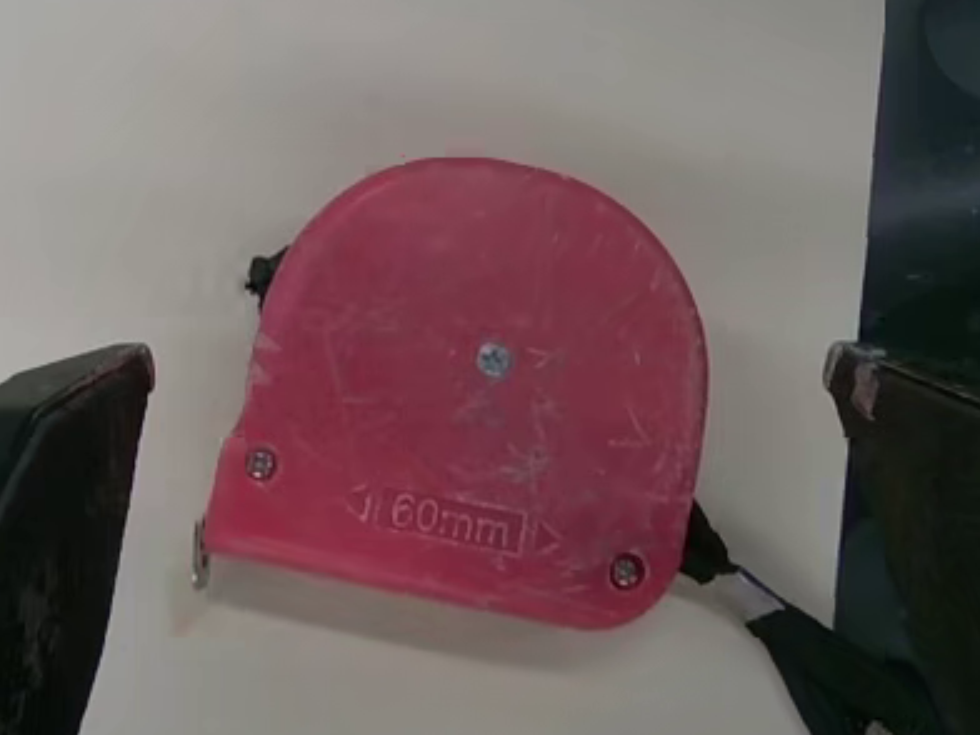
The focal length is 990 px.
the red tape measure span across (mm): 58
